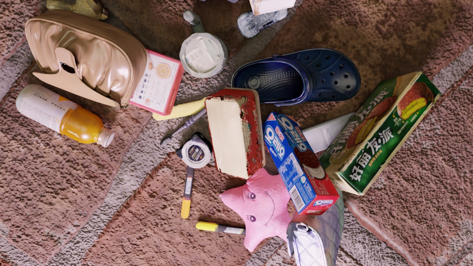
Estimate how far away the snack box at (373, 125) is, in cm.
62.4
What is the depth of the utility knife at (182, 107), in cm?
70.3
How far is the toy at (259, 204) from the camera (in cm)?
71.4
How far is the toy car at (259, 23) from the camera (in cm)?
65.2
